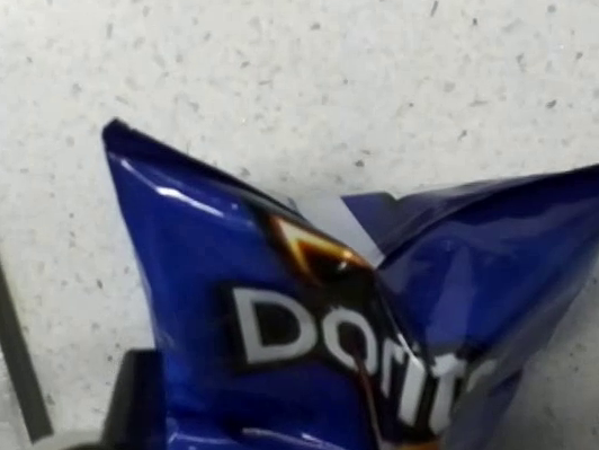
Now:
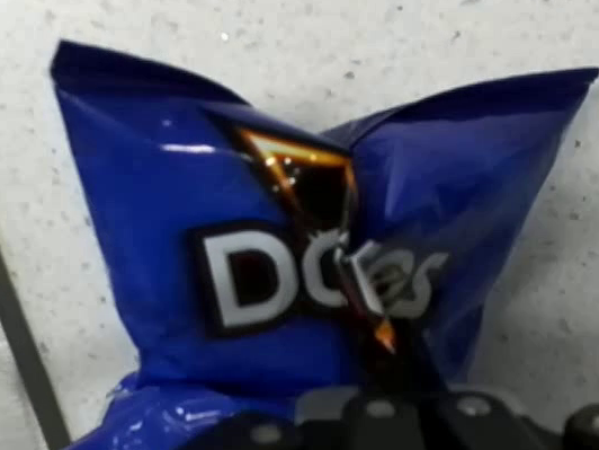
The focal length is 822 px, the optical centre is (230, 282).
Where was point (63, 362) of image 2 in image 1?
[65, 412]
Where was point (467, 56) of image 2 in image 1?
[473, 154]
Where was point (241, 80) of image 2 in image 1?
[256, 161]
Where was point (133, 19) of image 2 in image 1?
[156, 97]
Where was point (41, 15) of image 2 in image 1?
[68, 87]
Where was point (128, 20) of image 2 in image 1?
[152, 98]
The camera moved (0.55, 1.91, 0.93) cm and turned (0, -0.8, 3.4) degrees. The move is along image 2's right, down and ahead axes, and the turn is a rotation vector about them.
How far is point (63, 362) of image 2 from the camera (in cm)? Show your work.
Same point in image 1: (65, 412)
Lens distortion: small
Corrected for the turn = (65, 412) rotated by (0, 0.8, -3.4) degrees = (85, 421)
Parallax in y = 421 - 362 = 59 px
Pixels from centre = 421 - 282 = 139 px
Depth = (focal length * move down - pixels from centre * move ahead) / parallax = (822 * 1.91 - 139 * 0.93) / 59 = (1570.02 - 129.27) / 59 = 1440.75 / 59 = 24.4 cm
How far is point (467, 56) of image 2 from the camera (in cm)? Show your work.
Same point in image 1: (473, 154)
Lens distortion: small
Corrected for the turn = (473, 154) rotated by (0, 0.8, -3.4) degrees = (477, 139)
Parallax in y = 139 - 56 = 83 px
Pixels from centre = 139 - 282 = -143 px
Depth = (focal length * move down - pixels from centre * move ahead) / parallax = (822 * 1.91 - (-143) * 0.93) / 83 = (1570.02 - (-132.99)) / 83 = 1703.01 / 83 = 20.5 cm
